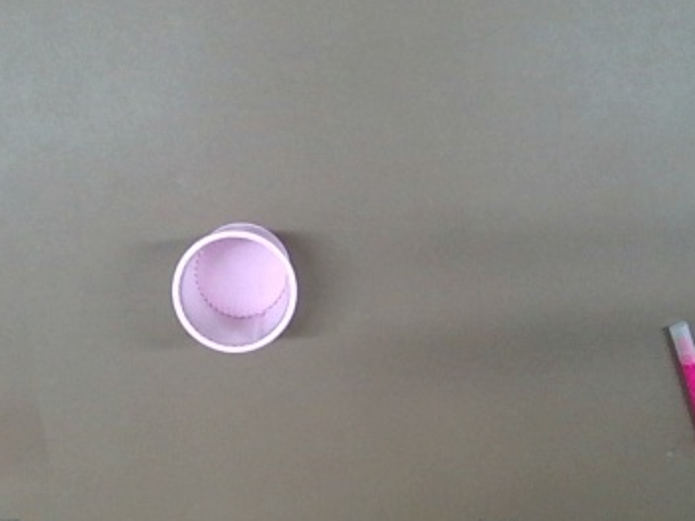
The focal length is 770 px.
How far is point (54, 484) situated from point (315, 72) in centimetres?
42.4

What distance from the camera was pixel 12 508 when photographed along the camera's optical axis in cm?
66.0

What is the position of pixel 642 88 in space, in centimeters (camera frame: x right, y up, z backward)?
(24.5, 14.3, -65.8)

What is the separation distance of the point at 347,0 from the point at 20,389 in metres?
0.429

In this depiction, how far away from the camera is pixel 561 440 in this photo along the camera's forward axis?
2.279 feet

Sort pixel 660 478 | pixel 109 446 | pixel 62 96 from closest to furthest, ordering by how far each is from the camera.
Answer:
pixel 62 96
pixel 109 446
pixel 660 478

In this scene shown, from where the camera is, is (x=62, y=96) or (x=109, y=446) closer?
(x=62, y=96)

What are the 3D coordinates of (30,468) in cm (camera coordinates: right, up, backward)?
(-28.1, -18.4, -65.7)

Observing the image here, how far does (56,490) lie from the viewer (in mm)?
661

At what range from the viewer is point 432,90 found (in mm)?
642

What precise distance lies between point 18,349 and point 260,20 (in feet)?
1.130

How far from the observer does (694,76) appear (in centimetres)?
66.1

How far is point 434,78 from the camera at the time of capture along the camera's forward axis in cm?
64.1

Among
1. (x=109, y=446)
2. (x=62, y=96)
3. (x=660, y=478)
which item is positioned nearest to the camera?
(x=62, y=96)

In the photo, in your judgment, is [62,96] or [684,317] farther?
[684,317]

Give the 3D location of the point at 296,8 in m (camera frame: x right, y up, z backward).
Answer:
(-0.042, 0.203, -0.624)

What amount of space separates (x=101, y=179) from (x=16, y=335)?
0.155 metres

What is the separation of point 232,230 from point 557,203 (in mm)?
278

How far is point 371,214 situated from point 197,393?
0.707 ft

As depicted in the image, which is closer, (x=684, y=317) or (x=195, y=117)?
(x=195, y=117)

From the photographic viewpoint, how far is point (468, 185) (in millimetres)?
656

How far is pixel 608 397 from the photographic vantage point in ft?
2.274

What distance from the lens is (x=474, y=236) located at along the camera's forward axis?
26.08 inches
